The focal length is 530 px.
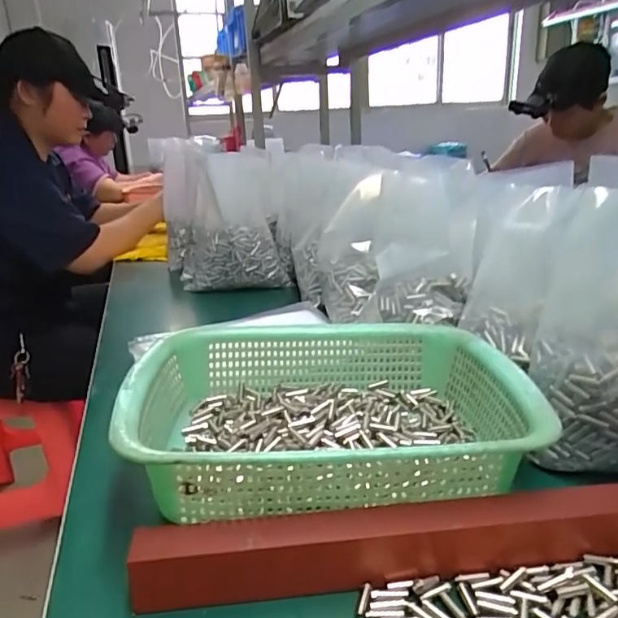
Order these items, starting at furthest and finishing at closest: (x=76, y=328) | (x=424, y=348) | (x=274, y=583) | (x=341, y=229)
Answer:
(x=76, y=328) > (x=341, y=229) > (x=424, y=348) > (x=274, y=583)

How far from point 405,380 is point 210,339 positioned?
0.645 ft

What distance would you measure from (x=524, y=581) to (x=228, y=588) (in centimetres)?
17.2

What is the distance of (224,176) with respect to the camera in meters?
0.951

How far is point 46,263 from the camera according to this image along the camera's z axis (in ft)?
3.922

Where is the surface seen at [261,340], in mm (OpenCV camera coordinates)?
(-46, 30, 512)

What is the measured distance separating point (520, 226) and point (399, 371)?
17.9 cm

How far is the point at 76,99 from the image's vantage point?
113.1 cm

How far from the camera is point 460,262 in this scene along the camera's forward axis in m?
0.551

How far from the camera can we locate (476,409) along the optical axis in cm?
45.6

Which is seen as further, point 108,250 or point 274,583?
point 108,250

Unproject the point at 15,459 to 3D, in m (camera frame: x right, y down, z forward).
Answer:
(-0.900, 0.462, 1.610)

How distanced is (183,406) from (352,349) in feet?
0.559

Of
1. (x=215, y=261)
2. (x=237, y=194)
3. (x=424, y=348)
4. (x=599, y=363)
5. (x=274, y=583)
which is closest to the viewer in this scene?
(x=274, y=583)

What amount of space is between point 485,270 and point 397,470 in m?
0.279

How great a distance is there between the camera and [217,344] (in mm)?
506

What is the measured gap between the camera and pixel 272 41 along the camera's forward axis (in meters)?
1.296

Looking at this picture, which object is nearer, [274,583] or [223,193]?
[274,583]

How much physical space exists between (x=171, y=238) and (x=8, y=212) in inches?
15.28

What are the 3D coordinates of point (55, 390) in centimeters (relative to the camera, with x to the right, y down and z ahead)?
(-61.4, 19.8, 127.5)

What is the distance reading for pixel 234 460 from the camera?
30.6 centimetres

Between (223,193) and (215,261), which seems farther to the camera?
(223,193)

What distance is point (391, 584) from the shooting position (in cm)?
30.9
